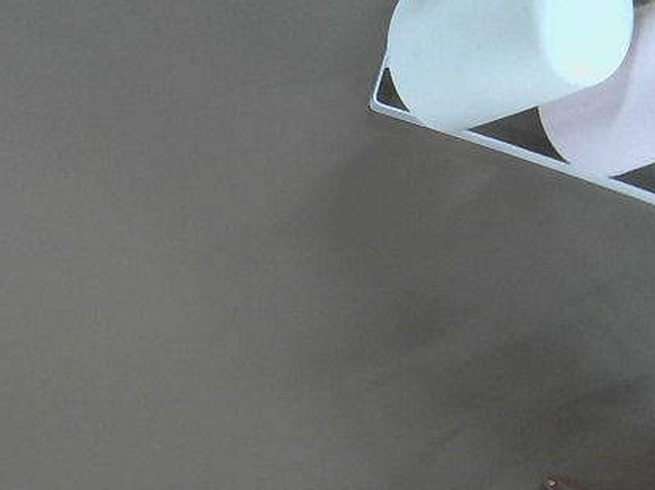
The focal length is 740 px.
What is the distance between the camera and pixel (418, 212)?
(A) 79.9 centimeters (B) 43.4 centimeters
B

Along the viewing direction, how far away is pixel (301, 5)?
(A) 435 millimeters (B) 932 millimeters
A

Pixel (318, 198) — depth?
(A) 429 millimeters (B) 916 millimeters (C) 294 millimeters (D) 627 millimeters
A

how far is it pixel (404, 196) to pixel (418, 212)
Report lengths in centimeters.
1.2 centimeters

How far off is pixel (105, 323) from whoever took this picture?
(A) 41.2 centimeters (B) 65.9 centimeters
A

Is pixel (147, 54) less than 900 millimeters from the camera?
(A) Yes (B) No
A

